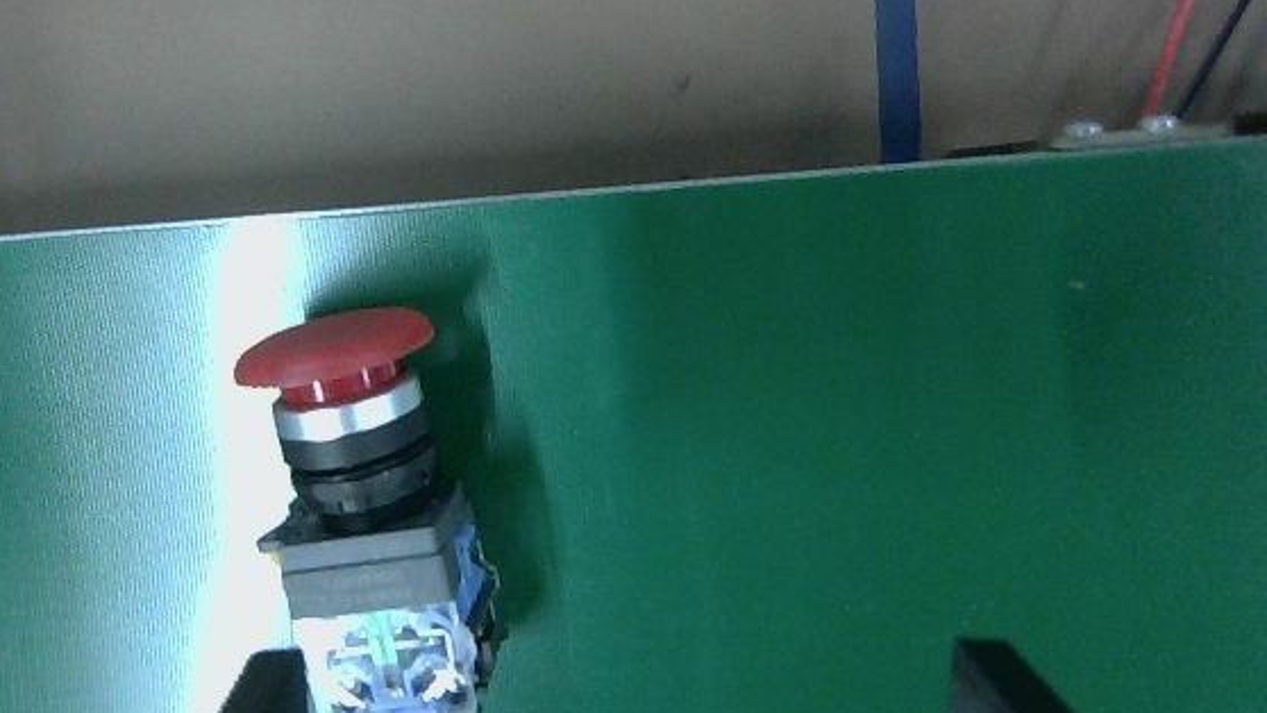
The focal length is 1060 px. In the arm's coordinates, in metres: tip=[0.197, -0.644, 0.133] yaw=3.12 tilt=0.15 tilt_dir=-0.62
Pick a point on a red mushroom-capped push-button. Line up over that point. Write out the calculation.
Red mushroom-capped push-button: pixel (341, 357)
Where the gripper would land: (639, 551)
Error right in the image ~ -0.055 m
Error up in the image ~ 0.044 m
Image right, in the arm's axes = (cos(yaw), sin(yaw)) = (cos(3.12), sin(3.12)) = (-1.000, 0.022)
Image up, in the arm's axes = (-sin(yaw), cos(yaw)) = (-0.022, -1.000)
Move = error right * image right + error up * image up = -0.055 * (-1.000, 0.022) + 0.044 * (-0.022, -1.000) = (0.054, -0.045) m
New position = tip + move = (0.197, -0.644) + (0.054, -0.045) = (0.251, -0.689) m
Distance to move = sqrt(0.054**2 + (-0.045)**2) = 0.070 m
Lined up to begin with (within 0.02 m)? 0.070 >= 0.02, so no
